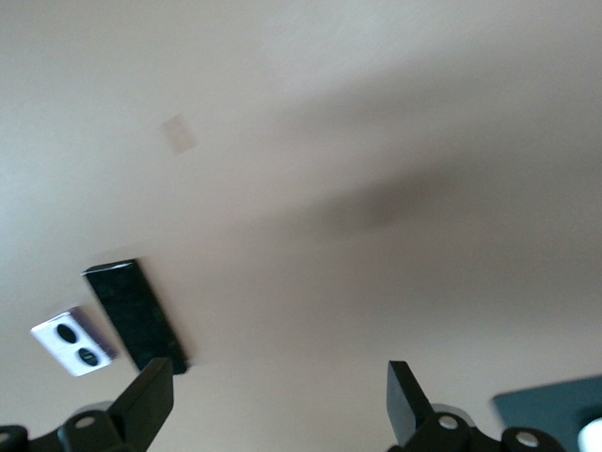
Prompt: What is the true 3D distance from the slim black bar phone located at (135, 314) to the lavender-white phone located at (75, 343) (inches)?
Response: 4.3 inches

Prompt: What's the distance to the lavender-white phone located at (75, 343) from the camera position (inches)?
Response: 18.0 inches

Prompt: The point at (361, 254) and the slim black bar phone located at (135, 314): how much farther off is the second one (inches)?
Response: 3.1 inches

